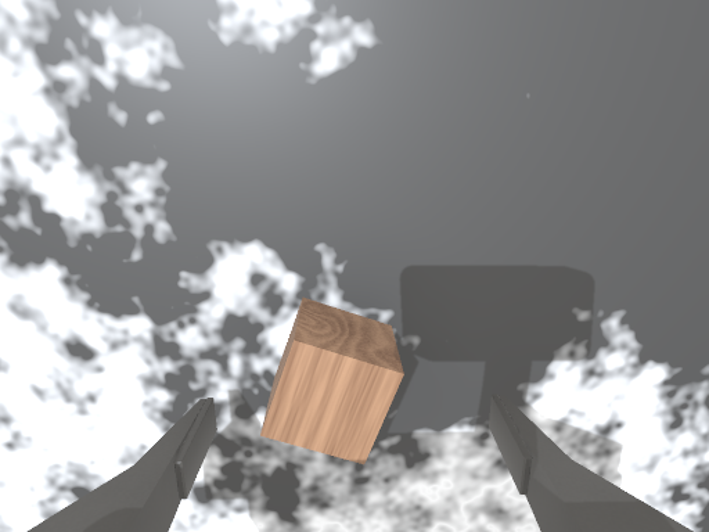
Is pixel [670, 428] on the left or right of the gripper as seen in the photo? right
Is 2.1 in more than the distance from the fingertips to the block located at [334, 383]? Yes
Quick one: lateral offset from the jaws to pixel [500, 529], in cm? right by 6.4
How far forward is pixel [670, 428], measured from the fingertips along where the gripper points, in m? 0.022
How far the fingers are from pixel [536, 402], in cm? 7.6
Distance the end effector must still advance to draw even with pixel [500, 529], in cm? 2.0
